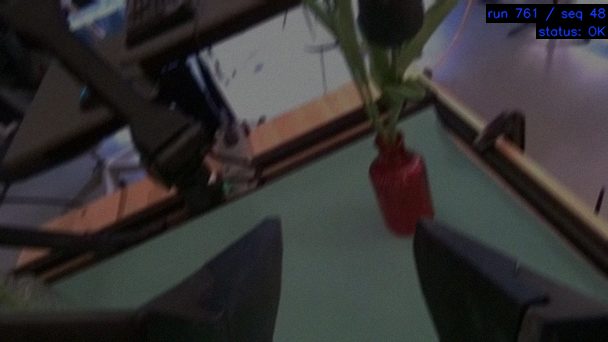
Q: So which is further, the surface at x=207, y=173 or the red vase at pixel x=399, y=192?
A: the surface at x=207, y=173
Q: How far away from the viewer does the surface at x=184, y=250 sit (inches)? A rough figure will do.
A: 21 inches
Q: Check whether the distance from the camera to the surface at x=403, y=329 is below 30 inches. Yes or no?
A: yes
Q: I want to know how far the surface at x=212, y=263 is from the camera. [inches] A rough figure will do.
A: 3 inches
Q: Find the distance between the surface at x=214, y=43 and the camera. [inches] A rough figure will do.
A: 32 inches
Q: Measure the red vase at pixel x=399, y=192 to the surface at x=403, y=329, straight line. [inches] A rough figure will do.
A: 5 inches
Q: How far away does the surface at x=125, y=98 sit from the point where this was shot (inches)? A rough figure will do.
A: 19 inches
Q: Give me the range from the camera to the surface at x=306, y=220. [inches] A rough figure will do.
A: 20 inches
